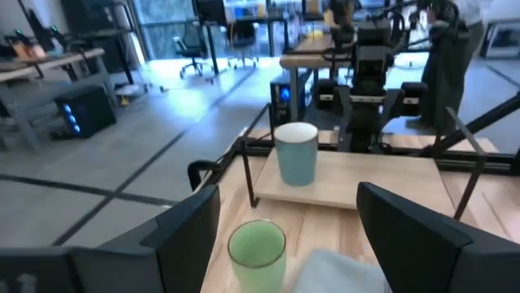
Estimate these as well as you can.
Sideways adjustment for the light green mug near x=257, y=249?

20 mm to the left

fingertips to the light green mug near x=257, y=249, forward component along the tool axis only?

244 mm

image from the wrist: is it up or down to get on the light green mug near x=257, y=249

down

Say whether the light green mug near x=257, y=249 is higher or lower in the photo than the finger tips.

lower

